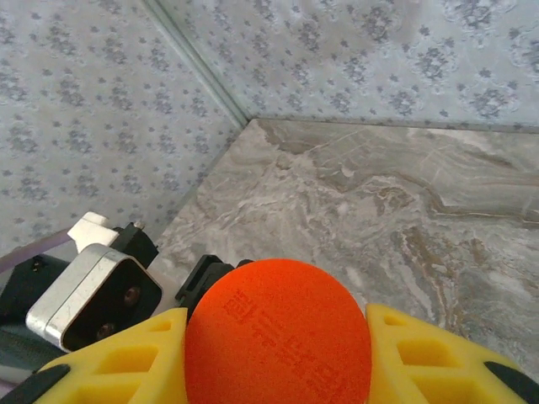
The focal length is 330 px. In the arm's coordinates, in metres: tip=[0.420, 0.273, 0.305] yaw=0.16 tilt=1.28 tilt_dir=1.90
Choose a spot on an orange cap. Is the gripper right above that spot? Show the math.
Orange cap: at (278, 332)
Going straight down, the gripper lands at: (274, 326)
Offset right in the picture ≈ 0.004 m
Offset up in the picture ≈ -0.004 m
Picture right, in the arm's axes = (cos(yaw), sin(yaw)) = (cos(0.16), sin(0.16)) = (0.987, 0.159)
Picture up, in the arm's axes = (-sin(yaw), cos(yaw)) = (-0.159, 0.987)
Move = offset right · picture right + offset up · picture up = 0.004 · (0.987, 0.159) + (-0.004) · (-0.159, 0.987) = (0.005, -0.003) m
New position = tip + move = (0.420, 0.273) + (0.005, -0.003) = (0.425, 0.270) m
Distance to move = √(0.005² + (-0.003)²) = 0.006 m
Lined up (within 0.02 m)? 0.006 < 0.02, so yes
